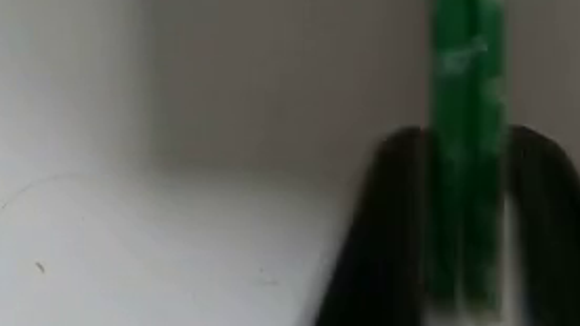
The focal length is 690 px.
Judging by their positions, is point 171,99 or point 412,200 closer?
point 412,200

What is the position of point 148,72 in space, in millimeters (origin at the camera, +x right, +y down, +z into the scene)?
(-30, -20, 158)

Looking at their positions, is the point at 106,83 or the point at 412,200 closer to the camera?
the point at 412,200

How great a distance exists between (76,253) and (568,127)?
4.48 inches

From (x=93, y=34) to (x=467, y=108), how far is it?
8.4cm

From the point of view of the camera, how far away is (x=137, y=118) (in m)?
0.16

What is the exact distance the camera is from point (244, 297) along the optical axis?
167 mm

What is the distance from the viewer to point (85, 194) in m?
0.17

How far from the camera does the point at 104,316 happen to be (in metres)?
0.17

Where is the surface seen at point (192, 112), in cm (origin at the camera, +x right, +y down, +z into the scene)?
(-2.1, -1.1, 15.8)

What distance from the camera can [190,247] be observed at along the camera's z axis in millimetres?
166

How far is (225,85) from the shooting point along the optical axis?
0.15m

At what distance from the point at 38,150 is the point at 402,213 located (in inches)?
3.69

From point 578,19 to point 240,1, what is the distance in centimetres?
7.2

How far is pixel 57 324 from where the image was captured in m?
0.17

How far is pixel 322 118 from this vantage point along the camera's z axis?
5.97 inches

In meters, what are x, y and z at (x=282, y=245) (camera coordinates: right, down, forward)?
(-0.001, 0.019, 0.161)

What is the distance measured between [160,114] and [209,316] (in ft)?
0.16

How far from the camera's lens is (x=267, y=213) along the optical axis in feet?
0.53

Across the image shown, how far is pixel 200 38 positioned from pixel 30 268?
2.56 inches
